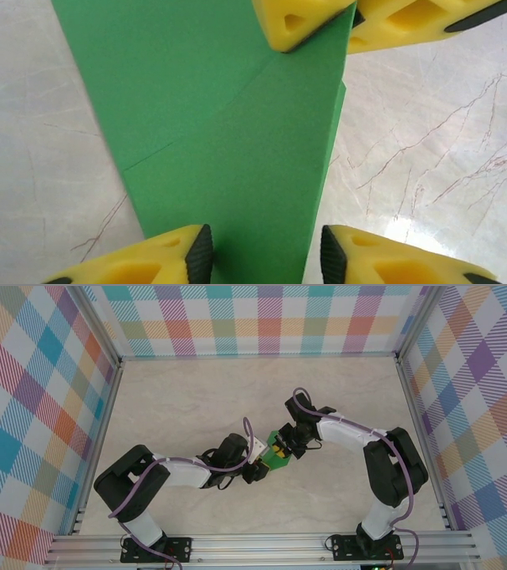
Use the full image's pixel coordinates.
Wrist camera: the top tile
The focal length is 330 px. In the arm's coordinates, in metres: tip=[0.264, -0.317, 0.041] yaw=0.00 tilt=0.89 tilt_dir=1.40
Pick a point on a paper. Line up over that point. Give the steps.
Paper: pixel (210, 109)
Going straight down, the gripper lands at: (266, 242)
Gap right in the picture: about -0.018 m
Gap up in the picture: about 0.041 m
Picture right, in the arm's axes = (cos(yaw), sin(yaw)) = (cos(0.00), sin(0.00)) = (1.000, 0.000)
Picture up, in the arm's axes = (-sin(yaw), cos(yaw)) = (0.000, 1.000)
Move = gap right * picture right + gap up * picture up = -0.018 * (1.000, 0.000) + 0.041 * (0.000, 1.000) = (-0.018, 0.041) m
Goal = tip + move = (0.264, -0.317) + (-0.018, 0.041) = (0.246, -0.276) m
Length of the move = sqrt((-0.018)^2 + 0.041^2) = 0.045 m
Lined up to begin with (within 0.02 m)? 0.045 >= 0.02, so no
